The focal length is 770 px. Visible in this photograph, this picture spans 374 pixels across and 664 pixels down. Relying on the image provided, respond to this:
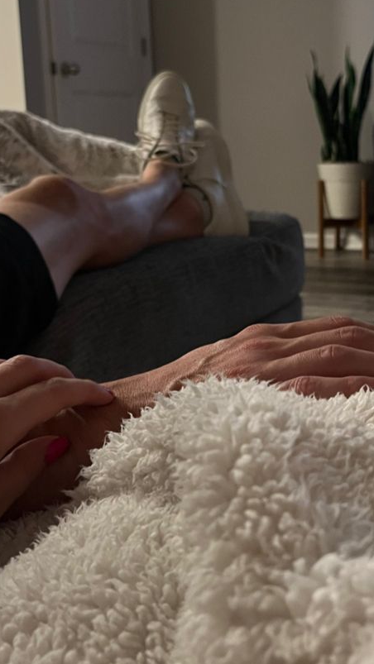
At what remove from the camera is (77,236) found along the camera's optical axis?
4.13 feet

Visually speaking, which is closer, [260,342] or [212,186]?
[260,342]

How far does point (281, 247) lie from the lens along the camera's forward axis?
179 centimetres

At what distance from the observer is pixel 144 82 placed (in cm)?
436

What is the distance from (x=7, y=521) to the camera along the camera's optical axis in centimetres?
50

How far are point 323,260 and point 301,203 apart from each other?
49 centimetres

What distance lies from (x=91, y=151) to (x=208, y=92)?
8.83 feet

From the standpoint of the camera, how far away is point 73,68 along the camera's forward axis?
3706 mm

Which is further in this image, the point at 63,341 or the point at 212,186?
the point at 212,186

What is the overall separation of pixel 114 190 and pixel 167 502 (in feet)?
3.97

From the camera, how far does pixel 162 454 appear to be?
41 centimetres

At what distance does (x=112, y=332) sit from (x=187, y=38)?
3519 millimetres

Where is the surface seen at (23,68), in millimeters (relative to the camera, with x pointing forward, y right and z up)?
(3324, -709, 1145)

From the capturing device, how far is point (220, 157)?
2047 mm

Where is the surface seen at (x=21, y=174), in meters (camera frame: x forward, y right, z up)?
(1.70, -0.36, 0.35)

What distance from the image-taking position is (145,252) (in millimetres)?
1532

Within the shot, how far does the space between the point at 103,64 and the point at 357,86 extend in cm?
136

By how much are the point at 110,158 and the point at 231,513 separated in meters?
1.67

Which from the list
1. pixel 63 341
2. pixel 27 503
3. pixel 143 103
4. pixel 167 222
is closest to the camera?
pixel 27 503

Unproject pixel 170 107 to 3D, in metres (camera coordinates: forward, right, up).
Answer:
(2.10, -0.05, 0.62)

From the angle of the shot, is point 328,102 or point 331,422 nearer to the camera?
point 331,422

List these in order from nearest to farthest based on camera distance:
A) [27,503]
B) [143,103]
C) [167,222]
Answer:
[27,503] → [167,222] → [143,103]

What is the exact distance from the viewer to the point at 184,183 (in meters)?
1.89
